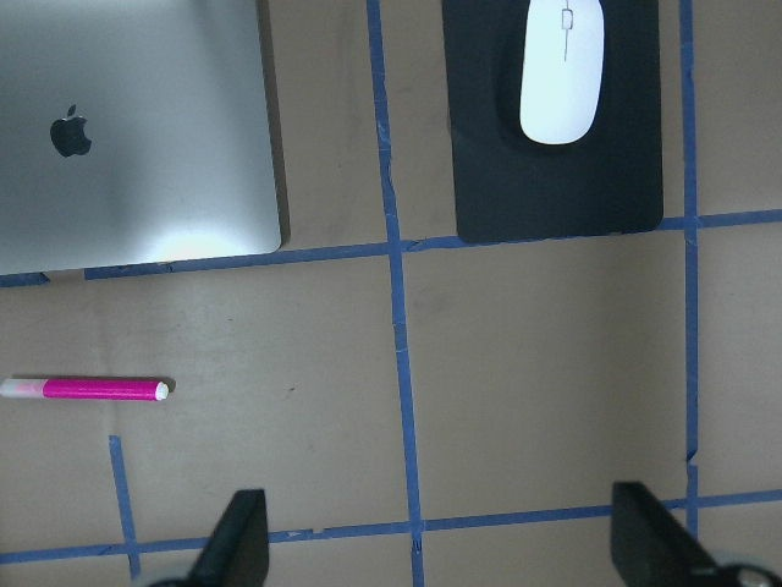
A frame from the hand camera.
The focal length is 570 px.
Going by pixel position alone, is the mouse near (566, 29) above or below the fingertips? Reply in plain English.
The mouse near (566, 29) appears above the fingertips in the picture.
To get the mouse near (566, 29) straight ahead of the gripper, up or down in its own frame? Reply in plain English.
In the tool frame, the vertical direction toward the mouse near (566, 29) is up.
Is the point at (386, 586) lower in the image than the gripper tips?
Yes.
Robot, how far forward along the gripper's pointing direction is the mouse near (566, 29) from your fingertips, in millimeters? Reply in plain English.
Moving straight along its axis, the tool tip reaches the level of the mouse near (566, 29) after 280 millimeters.
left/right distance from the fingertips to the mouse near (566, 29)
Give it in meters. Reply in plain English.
The lateral offset of the mouse near (566, 29) from the gripper fingertips is 0.113 meters to the right.
